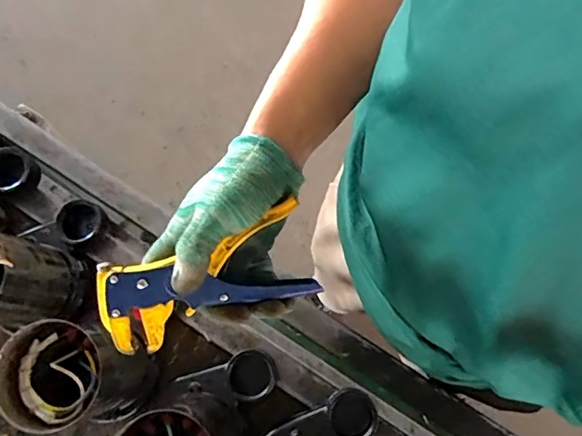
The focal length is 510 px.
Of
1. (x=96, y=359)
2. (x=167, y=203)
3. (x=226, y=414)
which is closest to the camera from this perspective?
(x=96, y=359)

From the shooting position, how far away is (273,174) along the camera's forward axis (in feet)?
1.25

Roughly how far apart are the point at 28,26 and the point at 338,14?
1.45 metres

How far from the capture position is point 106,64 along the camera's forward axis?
154.6cm

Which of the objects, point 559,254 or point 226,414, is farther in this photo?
point 226,414

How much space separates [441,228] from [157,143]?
1.24 metres

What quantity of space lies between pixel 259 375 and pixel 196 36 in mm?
1318

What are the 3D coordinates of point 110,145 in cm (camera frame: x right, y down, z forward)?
(-50.9, -20.6, 143.5)

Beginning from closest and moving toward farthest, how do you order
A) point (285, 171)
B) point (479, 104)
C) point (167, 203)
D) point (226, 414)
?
point (479, 104), point (285, 171), point (226, 414), point (167, 203)

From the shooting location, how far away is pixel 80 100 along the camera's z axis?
1.48 m

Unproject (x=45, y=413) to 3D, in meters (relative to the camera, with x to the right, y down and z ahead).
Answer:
(-0.216, 0.171, 0.446)

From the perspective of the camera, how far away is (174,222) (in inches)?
15.39

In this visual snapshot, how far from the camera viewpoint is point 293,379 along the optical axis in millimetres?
590

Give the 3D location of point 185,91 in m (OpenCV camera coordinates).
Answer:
(-0.320, -0.385, 1.546)

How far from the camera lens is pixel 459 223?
1.051ft

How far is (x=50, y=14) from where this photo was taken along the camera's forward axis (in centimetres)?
155.4

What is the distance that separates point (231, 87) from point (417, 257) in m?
1.28

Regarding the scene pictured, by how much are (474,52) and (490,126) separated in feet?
0.12

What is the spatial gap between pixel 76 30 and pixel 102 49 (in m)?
0.10

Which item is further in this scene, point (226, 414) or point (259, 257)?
point (226, 414)

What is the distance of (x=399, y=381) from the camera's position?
1.917 feet

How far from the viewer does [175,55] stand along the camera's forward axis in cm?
159.3
